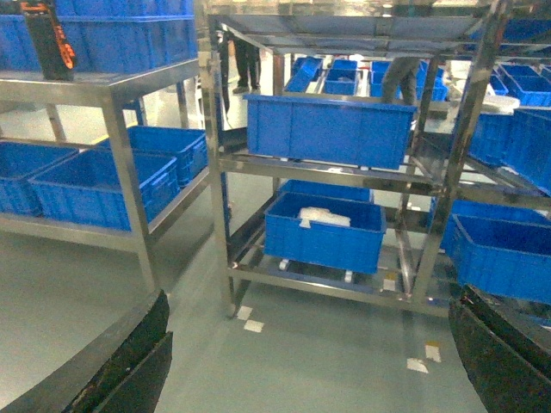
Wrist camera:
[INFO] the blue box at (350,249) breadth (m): 0.40
